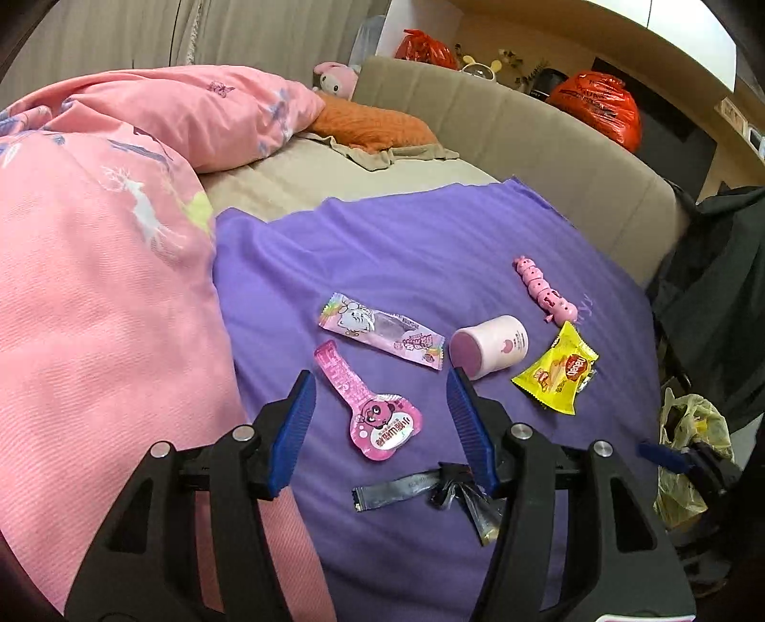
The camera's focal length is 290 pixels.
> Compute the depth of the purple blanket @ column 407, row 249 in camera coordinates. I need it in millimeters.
Approximately 378 mm.
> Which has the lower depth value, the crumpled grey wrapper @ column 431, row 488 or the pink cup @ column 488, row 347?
The crumpled grey wrapper.
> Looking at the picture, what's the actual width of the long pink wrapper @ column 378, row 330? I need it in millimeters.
Approximately 34 mm.
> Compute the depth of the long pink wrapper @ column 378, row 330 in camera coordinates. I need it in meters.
Approximately 0.251 m.
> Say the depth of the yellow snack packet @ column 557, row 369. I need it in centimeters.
Approximately 27.2 cm.
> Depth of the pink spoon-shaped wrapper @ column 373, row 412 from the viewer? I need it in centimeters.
Approximately 19.8 cm.
